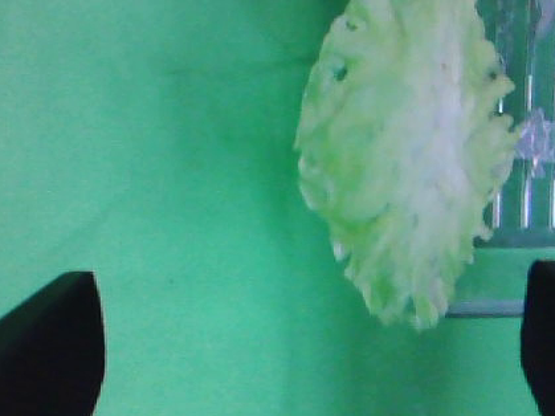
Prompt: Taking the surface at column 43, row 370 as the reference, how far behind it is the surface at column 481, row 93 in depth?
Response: around 0.126 m

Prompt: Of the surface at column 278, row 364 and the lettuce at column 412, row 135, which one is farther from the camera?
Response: the surface at column 278, row 364

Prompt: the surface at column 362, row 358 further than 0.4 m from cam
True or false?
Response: false

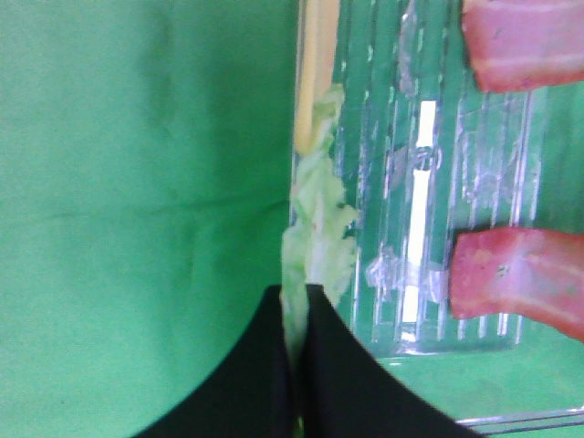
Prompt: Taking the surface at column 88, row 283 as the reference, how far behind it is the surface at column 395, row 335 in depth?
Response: around 0.028 m

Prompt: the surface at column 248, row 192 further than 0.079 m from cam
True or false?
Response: true

